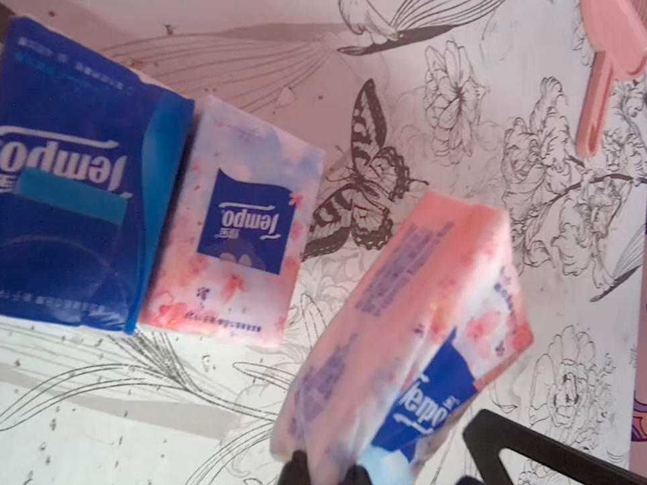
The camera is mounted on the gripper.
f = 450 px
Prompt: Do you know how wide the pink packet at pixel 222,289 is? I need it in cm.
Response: 4.7 centimetres

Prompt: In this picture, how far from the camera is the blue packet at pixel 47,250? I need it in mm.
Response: 118 millimetres

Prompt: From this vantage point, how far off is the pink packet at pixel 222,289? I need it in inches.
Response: 5.8 inches

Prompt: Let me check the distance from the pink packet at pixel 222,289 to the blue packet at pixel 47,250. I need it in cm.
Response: 5.0 centimetres

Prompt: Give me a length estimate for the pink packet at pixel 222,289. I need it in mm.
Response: 69 millimetres

